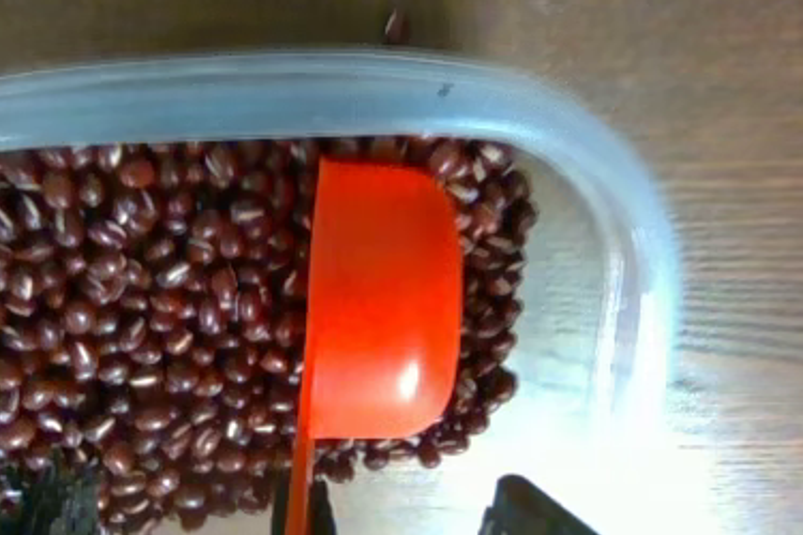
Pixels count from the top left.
1. Vertically, in the gripper's view, how far is the bright orange-red plastic scoop from the jaws' center line? Measure in centimetres. Positive means up.
+1.2
2. Left or right: which way must the jaws travel to line up with the bright orange-red plastic scoop?
right
3. I want to know how far the bright orange-red plastic scoop is from the camera. Measure in centimetres.
12.7
